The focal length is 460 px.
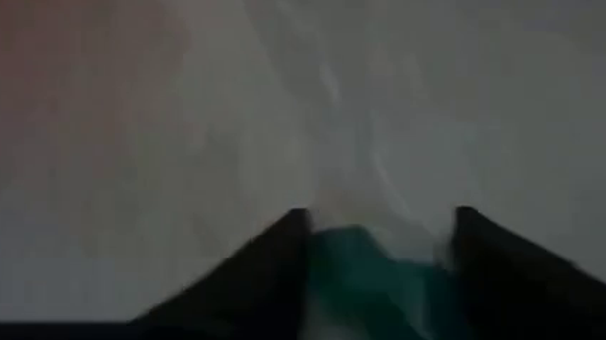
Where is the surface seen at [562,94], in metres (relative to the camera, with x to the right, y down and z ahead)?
(0.070, -0.020, 0.117)

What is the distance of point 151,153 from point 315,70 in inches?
2.05

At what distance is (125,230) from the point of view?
121mm

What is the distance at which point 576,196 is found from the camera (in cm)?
10.4

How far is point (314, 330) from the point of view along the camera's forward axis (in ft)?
0.321

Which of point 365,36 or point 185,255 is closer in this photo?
point 185,255

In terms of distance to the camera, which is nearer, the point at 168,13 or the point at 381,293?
the point at 381,293

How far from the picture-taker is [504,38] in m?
0.129

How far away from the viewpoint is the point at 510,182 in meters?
0.109

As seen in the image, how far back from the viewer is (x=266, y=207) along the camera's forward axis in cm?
11.7

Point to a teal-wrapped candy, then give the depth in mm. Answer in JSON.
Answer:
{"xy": [378, 285], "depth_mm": 100}

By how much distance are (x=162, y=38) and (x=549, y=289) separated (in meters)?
0.133

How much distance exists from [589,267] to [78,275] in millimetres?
119

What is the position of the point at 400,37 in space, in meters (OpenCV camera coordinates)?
(0.030, -0.040, 0.135)

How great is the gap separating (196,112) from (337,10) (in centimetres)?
5.5

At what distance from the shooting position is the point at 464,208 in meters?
0.104

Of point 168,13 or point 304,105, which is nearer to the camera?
point 304,105

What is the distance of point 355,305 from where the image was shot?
0.323 ft
